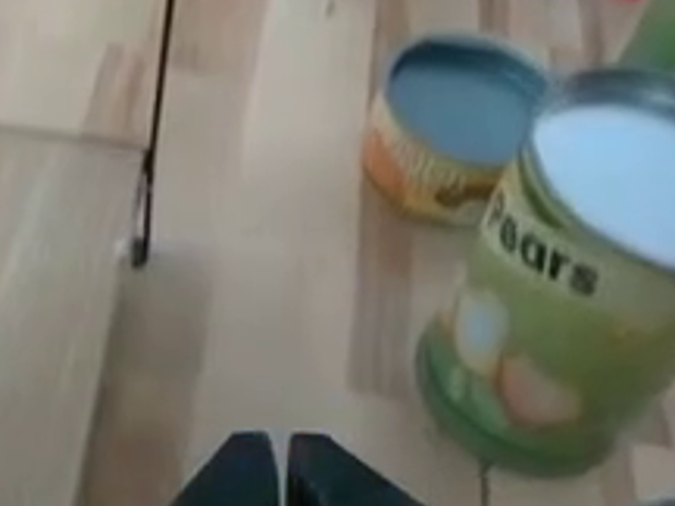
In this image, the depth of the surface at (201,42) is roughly 39.1 cm.
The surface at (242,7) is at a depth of 40.9 cm.
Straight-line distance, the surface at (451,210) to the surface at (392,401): 7.4 cm.
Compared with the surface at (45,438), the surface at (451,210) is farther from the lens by 12.1 cm.
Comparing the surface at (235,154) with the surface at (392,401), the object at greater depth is the surface at (235,154).
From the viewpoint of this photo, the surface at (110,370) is 29.2 cm away.
